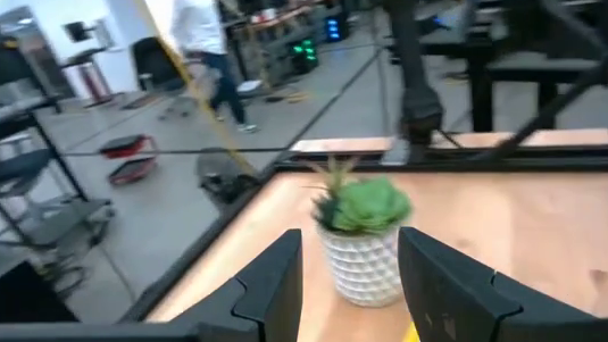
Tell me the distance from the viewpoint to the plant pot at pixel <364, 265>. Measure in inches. 18.9 inches
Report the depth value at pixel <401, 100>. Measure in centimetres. 74.4 centimetres
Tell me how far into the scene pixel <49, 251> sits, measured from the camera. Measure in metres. 2.476 metres
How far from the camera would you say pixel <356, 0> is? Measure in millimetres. 5400 millimetres
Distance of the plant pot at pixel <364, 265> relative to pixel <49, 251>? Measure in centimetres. 271.0 centimetres
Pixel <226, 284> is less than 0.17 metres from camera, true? Yes
